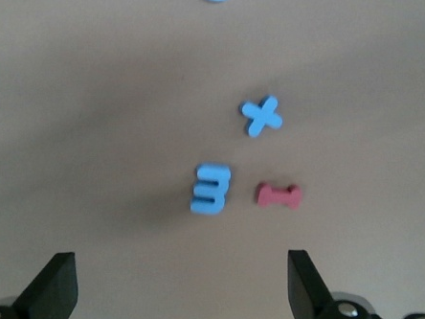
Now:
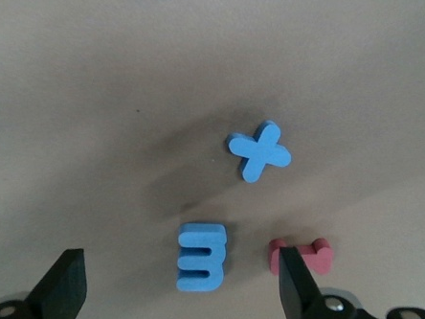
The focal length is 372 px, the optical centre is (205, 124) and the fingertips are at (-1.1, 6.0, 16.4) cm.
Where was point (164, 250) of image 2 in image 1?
[183, 180]
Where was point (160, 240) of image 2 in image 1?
[182, 173]
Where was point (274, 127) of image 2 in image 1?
[274, 99]
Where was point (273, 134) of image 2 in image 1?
[272, 104]
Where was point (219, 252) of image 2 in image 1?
[224, 186]
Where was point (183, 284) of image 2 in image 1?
[195, 207]
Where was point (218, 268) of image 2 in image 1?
[221, 198]
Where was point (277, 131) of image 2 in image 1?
[275, 102]
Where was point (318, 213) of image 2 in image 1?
[295, 165]
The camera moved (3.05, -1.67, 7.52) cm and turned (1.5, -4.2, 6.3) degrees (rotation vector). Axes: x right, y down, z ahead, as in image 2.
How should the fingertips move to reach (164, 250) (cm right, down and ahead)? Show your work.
Same point in image 1: (183, 180)
Lens distortion: small
Without the rotation = (183, 180) rotated by (-1.5, 4.2, -6.3) degrees = (217, 191)
Disparity in y = 191 - 250 = -59 px
Pixels from centre = 191 - 124 = 67 px
Depth = (focal length * move down - pixels from centre * move ahead) / disparity = (372 * (-1.67) - 67 * 7.52) / (-59) = (-621.24 - 503.84) / (-59) = -1125.08 / (-59) = 19.1 cm
Right of the camera = (x - centre x) * depth / focal length = (164 - 205) * 19.1 / 372 = -2.1 cm
Down from the camera = (y - centre y) * depth / focal length = (250 - 124) * 19.1 / 372 = 6.5 cm
Offset = (right, down, depth) - fingertips = (-2.1, 6.5, 19.1) - (-1.1, 6.0, 16.4) = (-1.0, 0.5, 2.7) cm
If I closed now, would that point be between the fingertips? no
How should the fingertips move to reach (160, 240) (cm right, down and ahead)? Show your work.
Same point in image 1: (182, 173)
Lens distortion: small
Without the rotation = (182, 173) rotated by (-1.5, 4.2, -6.3) degrees = (215, 184)
Disparity in y = 184 - 240 = -56 px
Pixels from centre = 184 - 124 = 60 px
Depth = (focal length * move down - pixels from centre * move ahead) / disparity = (372 * (-1.67) - 60 * 7.52) / (-56) = (-621.24 - 451.2) / (-56) = -1072.44 / (-56) = 19.2 cm
Right of the camera = (x - centre x) * depth / focal length = (160 - 205) * 19.2 / 372 = -2.3 cm
Down from the camera = (y - centre y) * depth / focal length = (240 - 124) * 19.2 / 372 = 6.0 cm
Offset = (right, down, depth) - fingertips = (-2.3, 6.0, 19.2) - (-1.1, 6.0, 16.4) = (-1.2, 0.0, 2.8) cm
If I closed now, would that point be between the fingertips? no
